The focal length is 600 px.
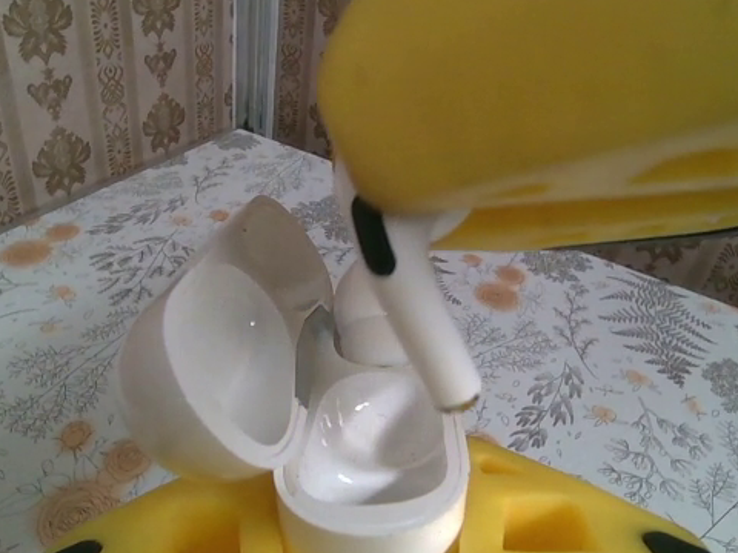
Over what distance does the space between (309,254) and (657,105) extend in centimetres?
7.3

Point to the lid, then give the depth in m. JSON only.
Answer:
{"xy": [225, 367], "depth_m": 0.063}

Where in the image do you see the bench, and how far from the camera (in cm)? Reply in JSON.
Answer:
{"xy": [14, 344], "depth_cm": 41.8}

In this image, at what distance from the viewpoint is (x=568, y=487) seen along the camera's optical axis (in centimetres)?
7.2

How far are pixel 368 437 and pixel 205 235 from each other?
0.51 meters

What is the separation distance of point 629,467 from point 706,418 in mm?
92

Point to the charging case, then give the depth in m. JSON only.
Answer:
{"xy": [363, 443], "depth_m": 0.071}

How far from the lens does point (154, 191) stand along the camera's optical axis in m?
0.61

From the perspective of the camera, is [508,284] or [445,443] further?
[508,284]

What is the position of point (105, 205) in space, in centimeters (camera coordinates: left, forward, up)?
(25.9, 57.9, 7.0)

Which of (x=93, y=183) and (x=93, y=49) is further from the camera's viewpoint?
(x=93, y=183)

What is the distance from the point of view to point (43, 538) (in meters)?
0.31

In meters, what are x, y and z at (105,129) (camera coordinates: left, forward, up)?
(0.282, 0.626, 0.157)

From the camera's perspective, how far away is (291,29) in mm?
744

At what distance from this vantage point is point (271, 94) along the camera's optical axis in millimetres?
797

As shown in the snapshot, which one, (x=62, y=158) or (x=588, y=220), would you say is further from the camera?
(x=62, y=158)

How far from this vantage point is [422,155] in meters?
0.05

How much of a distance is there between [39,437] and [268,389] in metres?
0.36

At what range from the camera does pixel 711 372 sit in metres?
0.49

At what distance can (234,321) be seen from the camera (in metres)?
0.07
